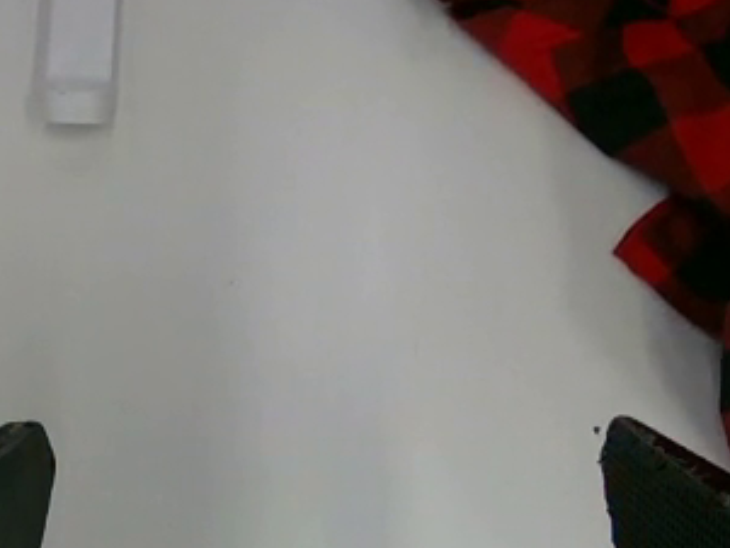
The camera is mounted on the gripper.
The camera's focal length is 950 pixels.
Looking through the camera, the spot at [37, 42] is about 44.6 centimeters away.
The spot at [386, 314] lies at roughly 42.1 centimeters from the camera.
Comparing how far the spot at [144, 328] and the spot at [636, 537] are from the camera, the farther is the spot at [144, 328].
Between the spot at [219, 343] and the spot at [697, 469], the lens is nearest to the spot at [697, 469].
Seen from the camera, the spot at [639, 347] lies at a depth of 43.4 centimeters.
